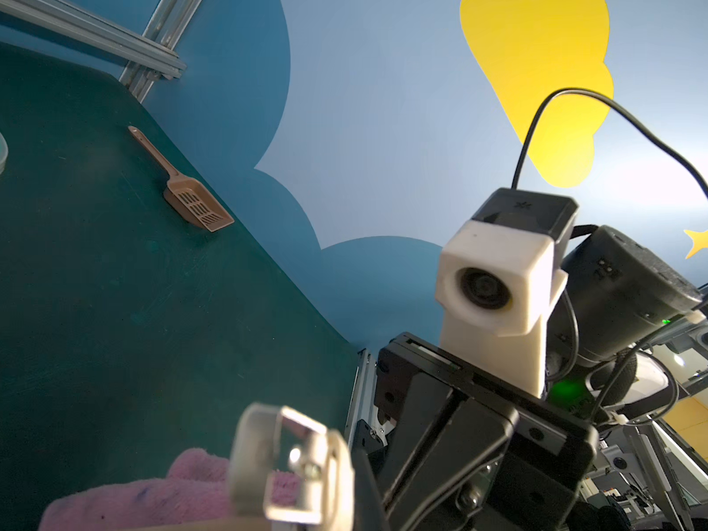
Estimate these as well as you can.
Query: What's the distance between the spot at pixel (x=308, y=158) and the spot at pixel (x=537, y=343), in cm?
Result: 55.2 cm
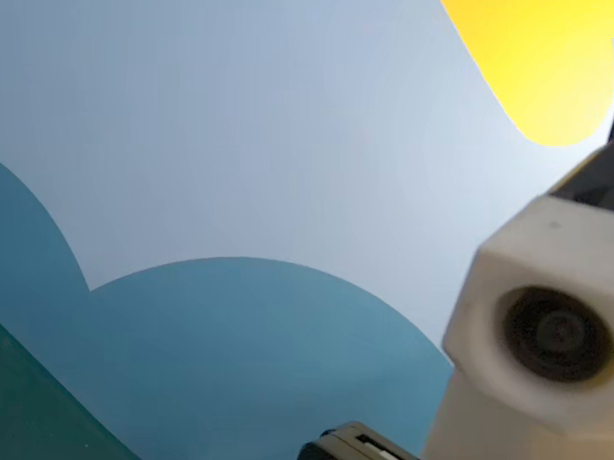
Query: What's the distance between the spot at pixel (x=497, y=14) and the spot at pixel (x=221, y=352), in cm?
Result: 38.1 cm
